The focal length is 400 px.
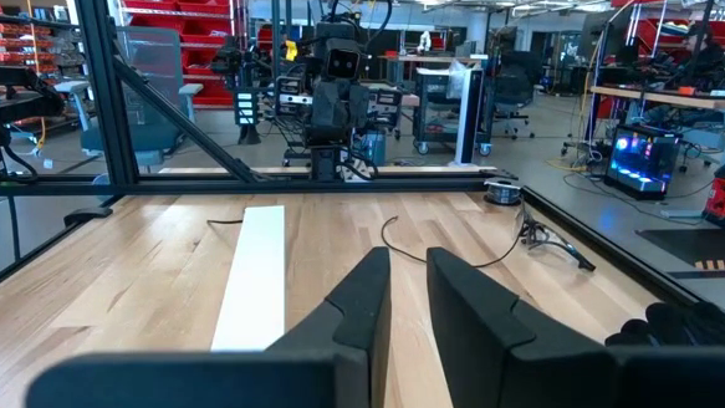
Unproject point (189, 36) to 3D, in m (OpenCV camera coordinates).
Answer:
(-1.397, -1.354, 3.259)

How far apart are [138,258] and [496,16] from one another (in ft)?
13.66

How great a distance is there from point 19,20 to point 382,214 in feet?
11.76

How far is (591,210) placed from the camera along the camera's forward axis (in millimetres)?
2677

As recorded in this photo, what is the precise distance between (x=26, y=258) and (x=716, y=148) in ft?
12.53

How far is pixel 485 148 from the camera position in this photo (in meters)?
3.91

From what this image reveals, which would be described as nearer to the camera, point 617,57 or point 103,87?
point 103,87

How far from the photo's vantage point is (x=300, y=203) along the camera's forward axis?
2.192 feet

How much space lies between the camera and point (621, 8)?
2.59 m

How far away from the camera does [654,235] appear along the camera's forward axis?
2338mm

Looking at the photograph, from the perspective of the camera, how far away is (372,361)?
6.1cm

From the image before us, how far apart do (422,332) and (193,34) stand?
11.828ft

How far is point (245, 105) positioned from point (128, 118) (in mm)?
1786

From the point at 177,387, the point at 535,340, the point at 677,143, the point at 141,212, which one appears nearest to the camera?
the point at 177,387

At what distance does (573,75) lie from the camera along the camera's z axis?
3825 mm

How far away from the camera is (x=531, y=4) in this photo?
3.80 meters

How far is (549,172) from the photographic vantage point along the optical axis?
3475 millimetres

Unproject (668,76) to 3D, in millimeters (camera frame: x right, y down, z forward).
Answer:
(1840, -766, 2350)

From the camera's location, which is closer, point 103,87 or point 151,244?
point 151,244

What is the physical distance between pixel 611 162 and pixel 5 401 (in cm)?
374.6

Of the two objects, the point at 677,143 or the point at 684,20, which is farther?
the point at 677,143

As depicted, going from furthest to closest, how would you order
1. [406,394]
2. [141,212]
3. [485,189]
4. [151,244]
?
[485,189] → [141,212] → [151,244] → [406,394]

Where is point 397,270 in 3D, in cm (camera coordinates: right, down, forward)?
(4.1, 7.8, 47.0)
